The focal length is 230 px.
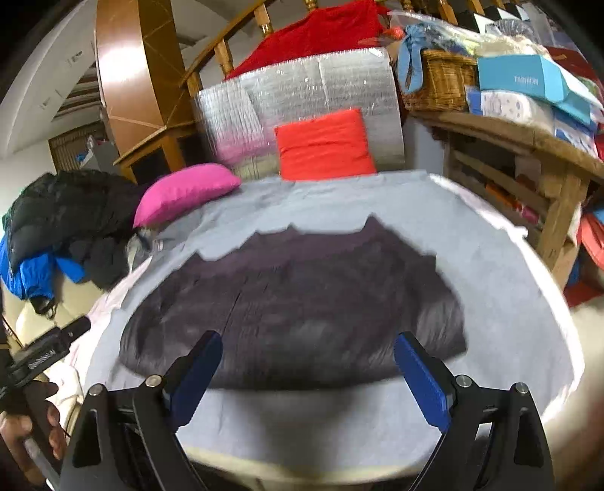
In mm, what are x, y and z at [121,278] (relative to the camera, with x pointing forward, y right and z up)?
(626, -650, -35)

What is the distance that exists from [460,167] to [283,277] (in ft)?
3.723

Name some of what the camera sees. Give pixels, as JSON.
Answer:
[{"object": "wicker basket", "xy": [441, 80]}]

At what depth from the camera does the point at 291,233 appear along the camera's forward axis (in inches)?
18.71

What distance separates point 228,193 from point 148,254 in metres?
0.383

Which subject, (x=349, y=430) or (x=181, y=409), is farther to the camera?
(x=349, y=430)

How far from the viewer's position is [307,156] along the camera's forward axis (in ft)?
2.925

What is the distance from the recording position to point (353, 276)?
11.92 inches

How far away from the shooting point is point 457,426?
0.150 feet

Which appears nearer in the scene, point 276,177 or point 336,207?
point 336,207

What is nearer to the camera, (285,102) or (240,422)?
(240,422)

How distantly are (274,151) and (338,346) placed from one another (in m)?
1.084

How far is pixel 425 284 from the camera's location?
0.242 meters

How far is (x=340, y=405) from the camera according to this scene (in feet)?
0.736

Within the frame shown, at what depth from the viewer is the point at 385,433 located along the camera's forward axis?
191mm

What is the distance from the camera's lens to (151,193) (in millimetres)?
636

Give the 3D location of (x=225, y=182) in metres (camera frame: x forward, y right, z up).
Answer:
(0.693, -0.265, 0.281)

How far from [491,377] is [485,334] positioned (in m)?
0.066
